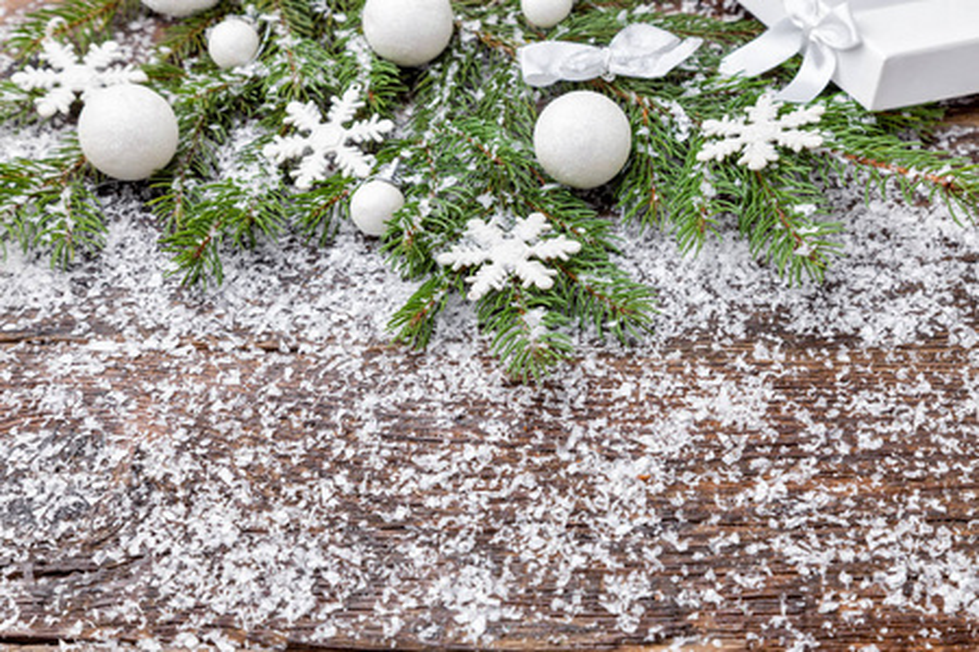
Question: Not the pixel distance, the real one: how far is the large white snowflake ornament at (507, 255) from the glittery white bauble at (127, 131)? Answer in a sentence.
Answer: The large white snowflake ornament at (507, 255) and the glittery white bauble at (127, 131) are 166 millimetres apart.

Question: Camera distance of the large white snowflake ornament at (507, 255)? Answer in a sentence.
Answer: The z-distance from the camera to the large white snowflake ornament at (507, 255) is 502 millimetres.

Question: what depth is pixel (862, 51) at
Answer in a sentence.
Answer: The range from the camera to pixel (862, 51) is 532 millimetres.

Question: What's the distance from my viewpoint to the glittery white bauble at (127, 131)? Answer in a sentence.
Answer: The depth at the glittery white bauble at (127, 131) is 532 millimetres.

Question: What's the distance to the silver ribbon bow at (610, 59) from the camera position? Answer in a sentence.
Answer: The estimated depth of the silver ribbon bow at (610, 59) from the camera is 550 millimetres.

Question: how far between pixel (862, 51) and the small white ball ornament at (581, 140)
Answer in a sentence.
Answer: The actual distance between pixel (862, 51) and the small white ball ornament at (581, 140) is close to 123 millimetres.

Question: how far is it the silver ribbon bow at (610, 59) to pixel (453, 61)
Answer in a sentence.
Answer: From the silver ribbon bow at (610, 59) to pixel (453, 61) it is 71 millimetres.

